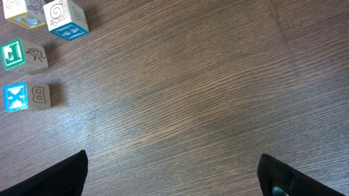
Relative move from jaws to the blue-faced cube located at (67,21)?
114 millimetres to the left / 67 millimetres up / 132 millimetres forward
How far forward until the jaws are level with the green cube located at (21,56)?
122 millimetres
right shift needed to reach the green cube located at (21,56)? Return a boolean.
false
